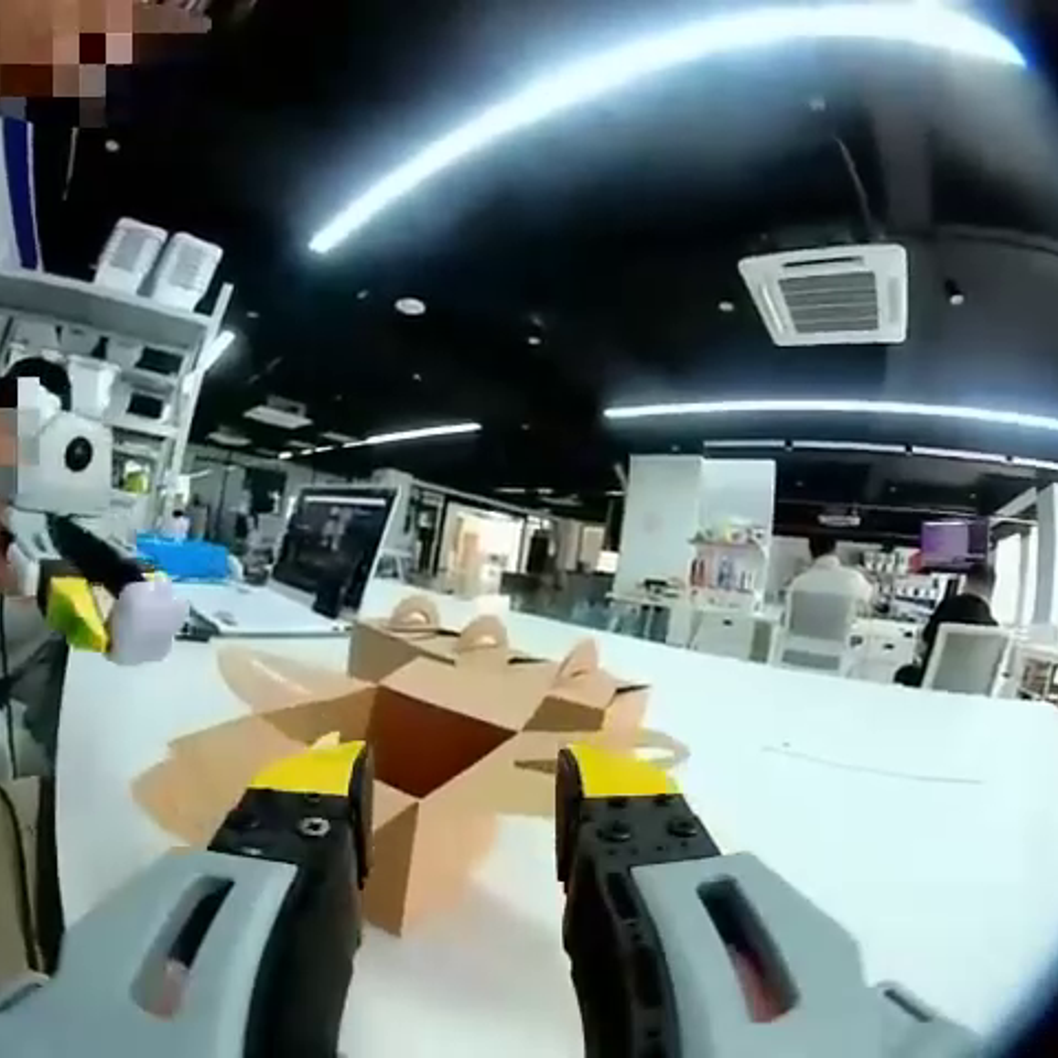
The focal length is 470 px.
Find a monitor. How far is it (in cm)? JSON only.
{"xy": [338, 527], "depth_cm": 86.3}
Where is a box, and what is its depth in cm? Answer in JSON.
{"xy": [466, 728], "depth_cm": 24.1}
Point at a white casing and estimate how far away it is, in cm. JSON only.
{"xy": [810, 298], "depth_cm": 168.3}
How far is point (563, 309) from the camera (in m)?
2.909
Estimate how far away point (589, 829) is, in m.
0.070
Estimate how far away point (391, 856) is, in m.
0.149
